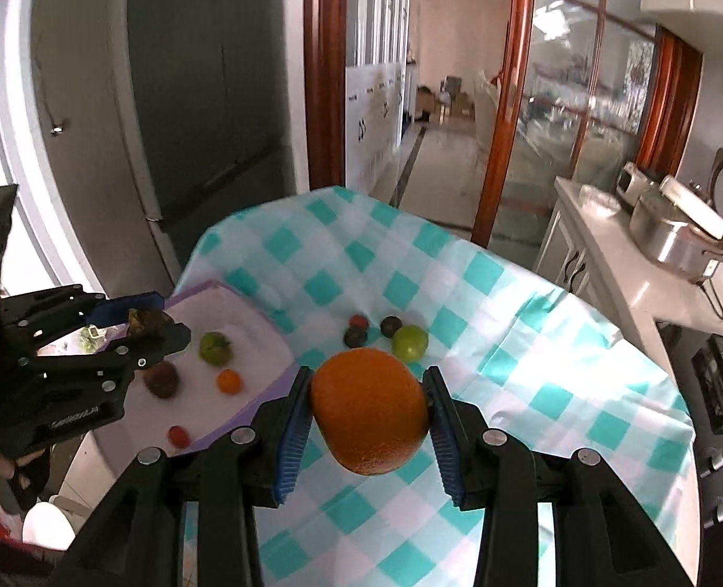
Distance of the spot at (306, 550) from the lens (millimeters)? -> 313 millimeters.
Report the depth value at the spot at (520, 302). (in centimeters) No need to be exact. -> 48 centimeters.
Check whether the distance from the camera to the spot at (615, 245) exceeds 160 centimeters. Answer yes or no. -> No.
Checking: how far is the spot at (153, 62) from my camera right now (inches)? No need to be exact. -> 18 inches.
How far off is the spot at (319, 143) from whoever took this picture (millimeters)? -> 1264 millimeters.
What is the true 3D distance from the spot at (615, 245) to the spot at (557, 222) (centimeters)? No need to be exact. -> 39 centimeters.
